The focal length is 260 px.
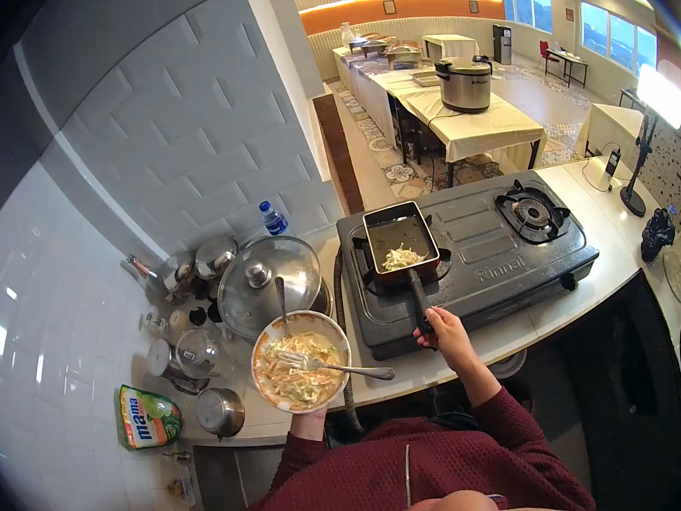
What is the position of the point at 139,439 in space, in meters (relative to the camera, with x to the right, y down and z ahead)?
(-0.565, 0.505, 0.422)

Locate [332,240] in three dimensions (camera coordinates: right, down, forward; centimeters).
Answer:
(-2.7, -4.8, 85.1)

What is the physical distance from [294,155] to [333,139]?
92.8cm

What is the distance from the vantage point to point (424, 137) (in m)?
2.269

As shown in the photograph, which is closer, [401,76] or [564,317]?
[564,317]

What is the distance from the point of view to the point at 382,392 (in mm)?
560

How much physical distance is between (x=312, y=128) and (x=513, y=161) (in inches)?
75.76

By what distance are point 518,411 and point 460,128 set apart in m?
1.604

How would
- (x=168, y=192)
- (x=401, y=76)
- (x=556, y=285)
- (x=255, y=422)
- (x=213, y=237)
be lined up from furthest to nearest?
(x=401, y=76) > (x=213, y=237) > (x=168, y=192) > (x=255, y=422) > (x=556, y=285)

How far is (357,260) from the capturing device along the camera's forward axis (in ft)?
2.101

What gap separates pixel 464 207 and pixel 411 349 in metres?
0.402

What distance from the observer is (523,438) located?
0.843 ft

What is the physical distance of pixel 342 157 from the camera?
5.294 feet

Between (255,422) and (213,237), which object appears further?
(213,237)

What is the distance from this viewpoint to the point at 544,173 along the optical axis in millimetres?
738

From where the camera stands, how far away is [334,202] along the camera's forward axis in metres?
0.840

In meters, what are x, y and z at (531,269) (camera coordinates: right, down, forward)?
(0.454, 0.031, 0.501)

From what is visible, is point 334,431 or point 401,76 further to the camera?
point 401,76

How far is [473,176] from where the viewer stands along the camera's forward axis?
210.2cm

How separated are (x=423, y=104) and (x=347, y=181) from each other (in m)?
0.898

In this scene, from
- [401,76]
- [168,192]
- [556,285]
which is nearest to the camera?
[556,285]

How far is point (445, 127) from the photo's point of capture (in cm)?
146.6

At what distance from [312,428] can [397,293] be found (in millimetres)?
338
